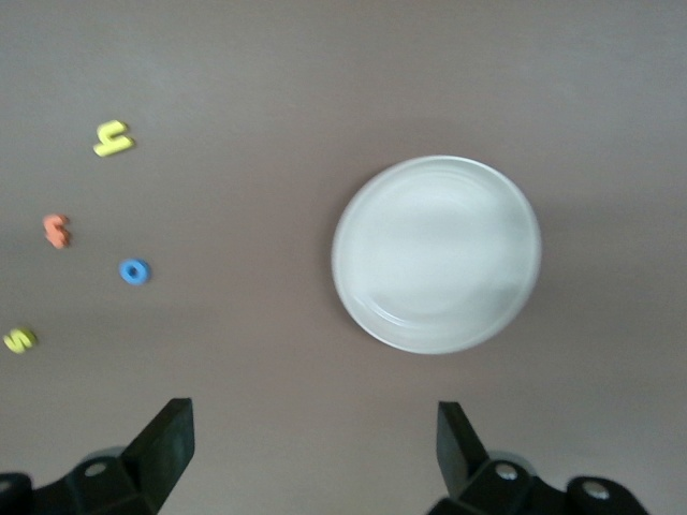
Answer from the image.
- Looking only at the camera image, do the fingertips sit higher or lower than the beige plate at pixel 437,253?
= lower
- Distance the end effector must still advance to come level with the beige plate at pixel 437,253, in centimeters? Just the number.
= 25.9
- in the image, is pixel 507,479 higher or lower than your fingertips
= lower
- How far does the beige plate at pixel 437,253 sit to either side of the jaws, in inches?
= right 4.1
